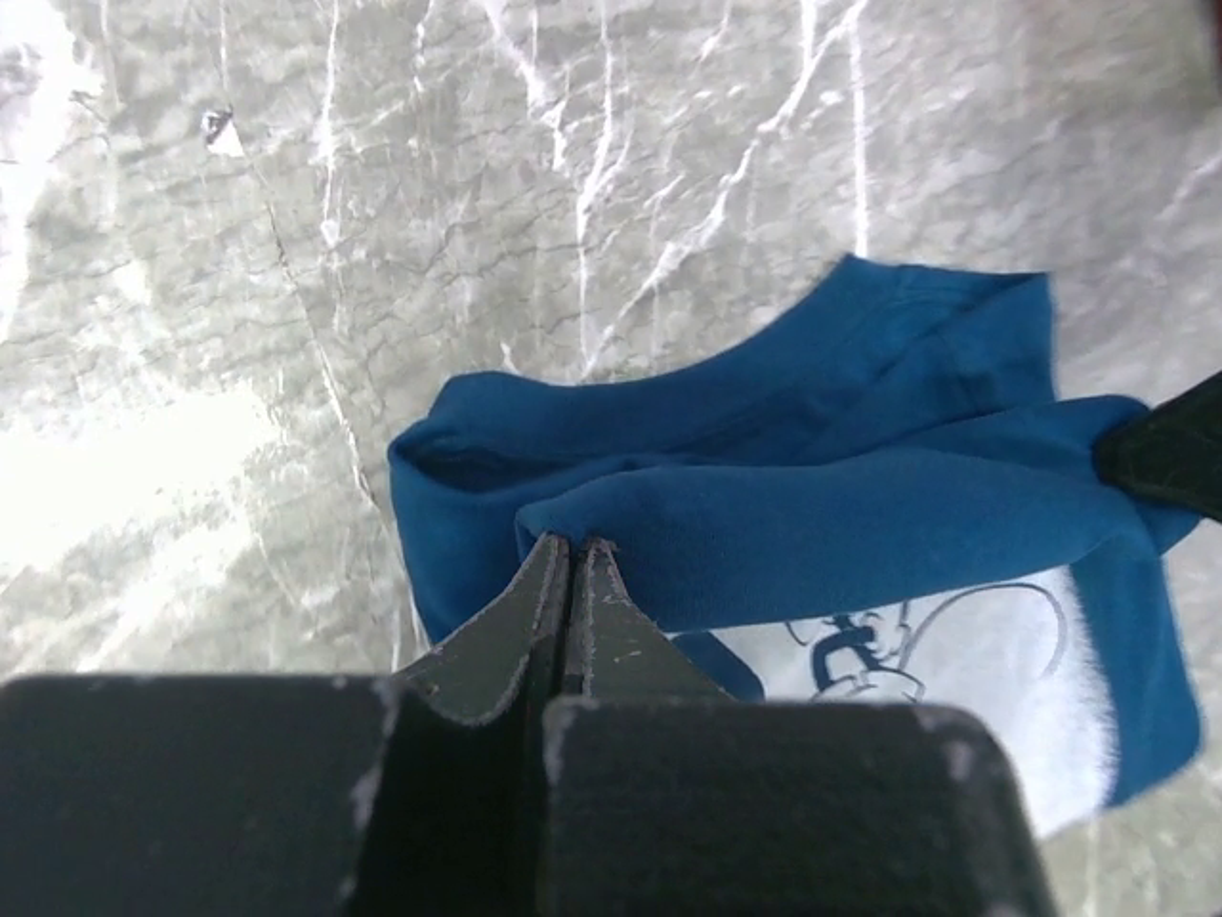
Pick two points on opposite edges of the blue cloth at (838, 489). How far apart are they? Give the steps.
Real span ≈ 23.0 cm
Edge pixels: (475, 374), (1167, 594)
Span in pixels = √((1167 − 475)² + (594 − 374)²) = 726 px
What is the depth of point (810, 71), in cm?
26.7
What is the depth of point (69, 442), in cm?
19.6
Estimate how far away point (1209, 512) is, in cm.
19.6
